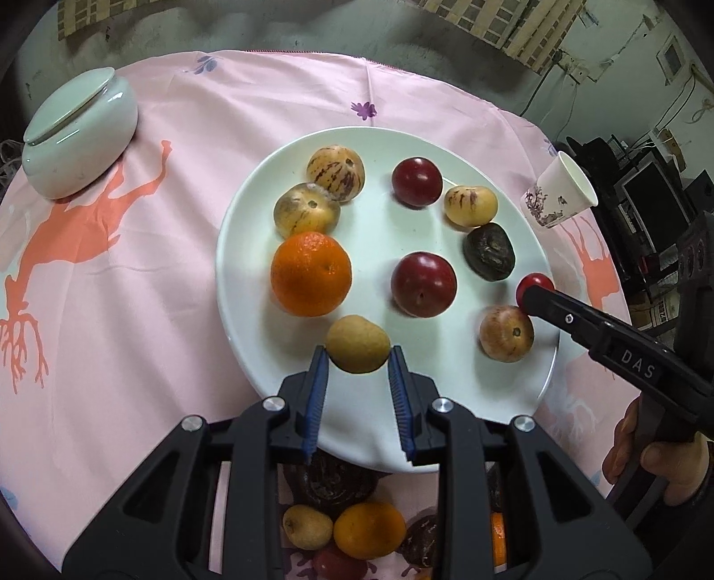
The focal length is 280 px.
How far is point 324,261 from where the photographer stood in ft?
0.45

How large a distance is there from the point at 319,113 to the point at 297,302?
0.688ft

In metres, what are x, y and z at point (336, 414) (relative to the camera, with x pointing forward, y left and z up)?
(0.134, 0.011, -0.069)

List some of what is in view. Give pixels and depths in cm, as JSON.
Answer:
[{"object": "plum", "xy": [423, 283], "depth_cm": 15.3}, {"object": "tan fruit", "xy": [357, 344], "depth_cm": 11.3}, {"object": "pink cloth", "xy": [134, 312], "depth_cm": 12.9}]

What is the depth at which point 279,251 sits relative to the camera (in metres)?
0.14

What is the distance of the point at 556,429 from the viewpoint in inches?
7.08

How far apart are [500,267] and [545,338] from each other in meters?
0.07

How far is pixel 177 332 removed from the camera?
0.14 m

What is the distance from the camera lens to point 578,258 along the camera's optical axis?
27.4 cm

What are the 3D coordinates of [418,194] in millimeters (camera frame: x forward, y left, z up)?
(201, -47, 69)

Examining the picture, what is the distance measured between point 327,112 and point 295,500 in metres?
0.33

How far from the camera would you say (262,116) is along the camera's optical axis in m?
0.21

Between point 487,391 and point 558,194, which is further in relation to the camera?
point 558,194

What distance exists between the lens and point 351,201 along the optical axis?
205 millimetres

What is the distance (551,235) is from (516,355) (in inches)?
8.37

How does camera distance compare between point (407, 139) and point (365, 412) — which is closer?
point (365, 412)

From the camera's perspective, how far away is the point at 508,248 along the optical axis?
200 millimetres
